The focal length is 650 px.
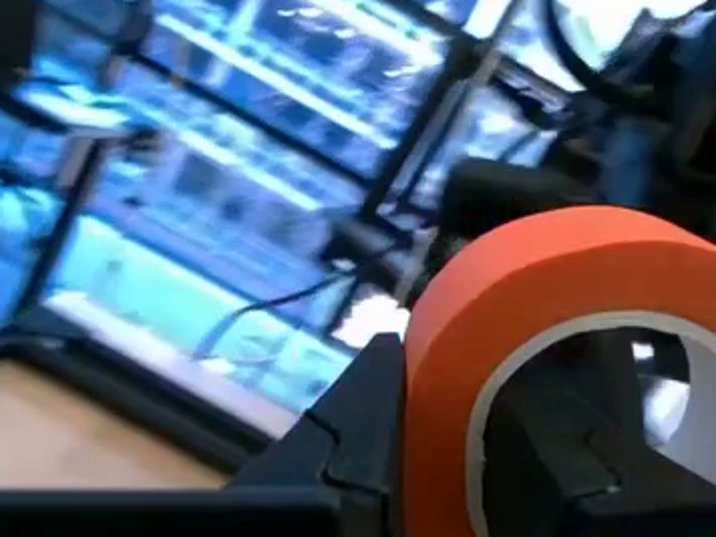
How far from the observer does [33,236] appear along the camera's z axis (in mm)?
2824

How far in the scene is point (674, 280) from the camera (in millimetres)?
88

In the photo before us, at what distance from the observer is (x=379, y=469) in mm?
64

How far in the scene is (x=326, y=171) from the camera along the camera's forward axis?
3377 mm

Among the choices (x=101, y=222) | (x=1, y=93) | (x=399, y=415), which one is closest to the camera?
(x=399, y=415)

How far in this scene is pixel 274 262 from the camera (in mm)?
3455

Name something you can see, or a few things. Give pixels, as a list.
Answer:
- roll (626, 393)

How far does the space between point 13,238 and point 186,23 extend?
1360 millimetres

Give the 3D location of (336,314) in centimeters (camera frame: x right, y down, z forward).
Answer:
(-10.7, 23.6, 337.2)

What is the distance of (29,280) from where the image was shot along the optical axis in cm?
201.6

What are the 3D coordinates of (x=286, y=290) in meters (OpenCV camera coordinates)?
(-0.380, 0.116, 3.504)

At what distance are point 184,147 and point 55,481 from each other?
3078 millimetres

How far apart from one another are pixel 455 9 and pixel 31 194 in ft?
7.207

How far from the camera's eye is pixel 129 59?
3290mm

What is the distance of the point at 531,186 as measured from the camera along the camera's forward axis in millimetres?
203

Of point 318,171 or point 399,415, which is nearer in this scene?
point 399,415

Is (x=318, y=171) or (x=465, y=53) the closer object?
(x=465, y=53)

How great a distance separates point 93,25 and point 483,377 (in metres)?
3.635
